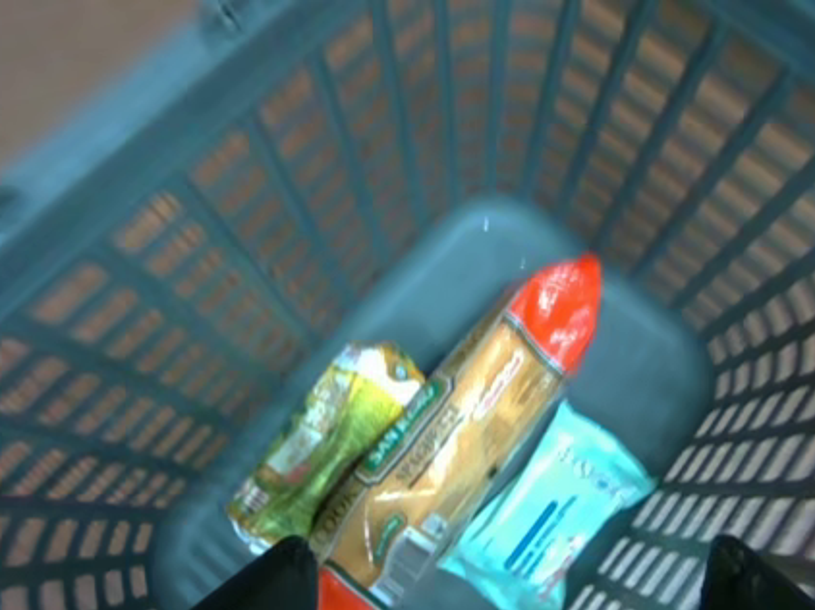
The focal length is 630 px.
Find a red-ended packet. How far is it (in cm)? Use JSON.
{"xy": [400, 508], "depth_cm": 35.9}
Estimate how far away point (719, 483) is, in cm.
33.3
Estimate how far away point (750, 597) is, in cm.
7.5
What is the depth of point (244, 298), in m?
0.310
